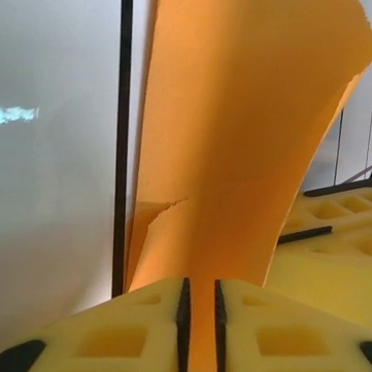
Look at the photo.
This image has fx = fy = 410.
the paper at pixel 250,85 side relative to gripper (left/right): Right.
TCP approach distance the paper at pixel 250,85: 46 mm.
